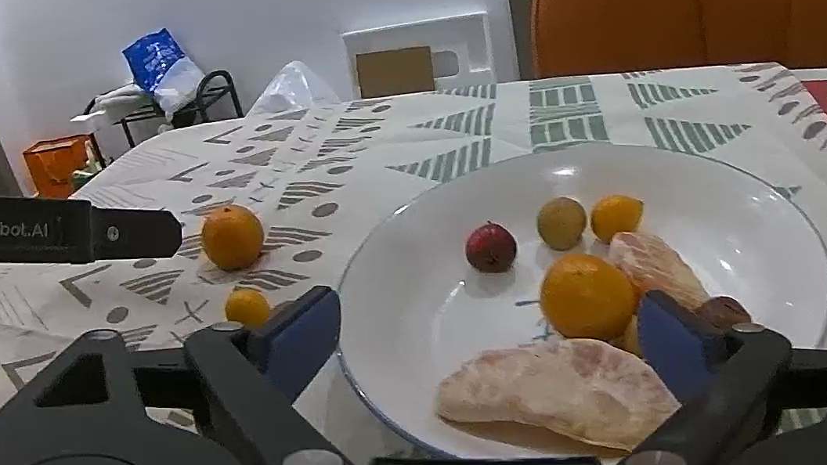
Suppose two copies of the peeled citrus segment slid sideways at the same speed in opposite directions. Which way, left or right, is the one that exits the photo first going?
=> Right
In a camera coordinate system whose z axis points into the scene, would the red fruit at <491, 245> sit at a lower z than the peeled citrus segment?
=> No
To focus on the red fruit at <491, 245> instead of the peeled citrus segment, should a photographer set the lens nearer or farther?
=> Farther
